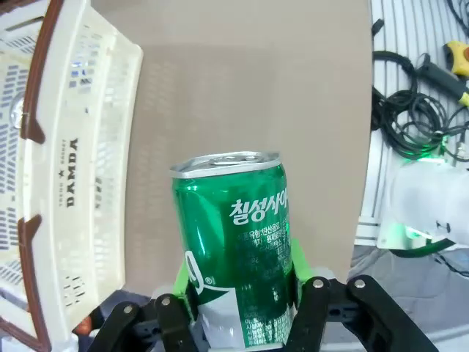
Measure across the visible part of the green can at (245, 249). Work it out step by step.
Actual span ≈ 4.5 cm
Endpoints: (185, 255), (290, 245)
Span in pixels = √((290 - 185)² + (255 - 245)²) = 105 px
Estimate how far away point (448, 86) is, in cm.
41.3
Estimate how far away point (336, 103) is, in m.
0.347
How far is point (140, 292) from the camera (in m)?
0.393
